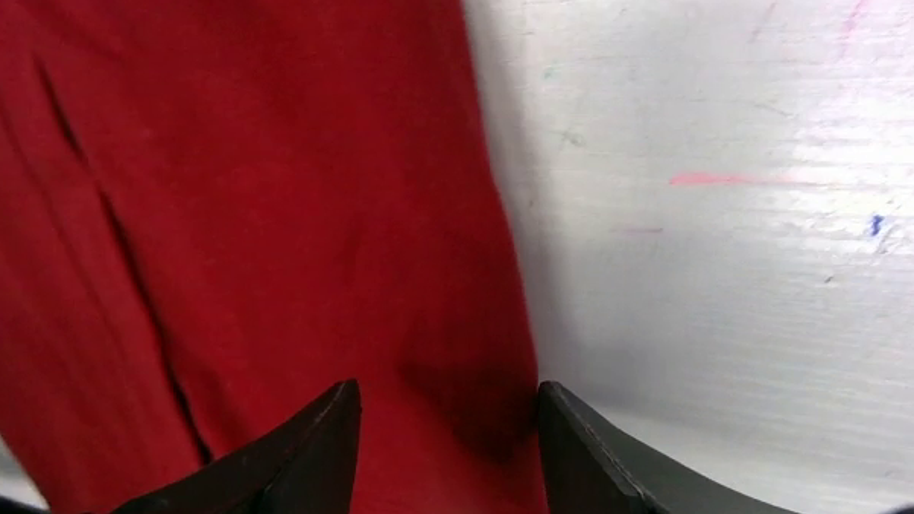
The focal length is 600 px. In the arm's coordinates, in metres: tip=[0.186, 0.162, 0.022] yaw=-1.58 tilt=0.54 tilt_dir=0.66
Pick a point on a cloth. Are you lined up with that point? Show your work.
Cloth: pixel (230, 210)
Spot straight below the gripper: (456, 382)
Error right in the picture ≈ -0.066 m
Error up in the picture ≈ 0.038 m
Picture right, in the arm's axes = (cos(yaw), sin(yaw)) = (cos(-1.58), sin(-1.58)) = (-0.009, -1.000)
Picture up, in the arm's axes = (-sin(yaw), cos(yaw)) = (1.000, -0.009)
Move = error right × picture right + error up × picture up = -0.066 × (-0.009, -1.000) + 0.038 × (1.000, -0.009) = (0.039, 0.066) m
Goal = tip + move = (0.186, 0.162) + (0.039, 0.066) = (0.225, 0.228) m
Length of the move = √(0.039² + 0.066²) = 0.077 m
Lined up (within 0.02 m)? 0.077 ≥ 0.02, so no
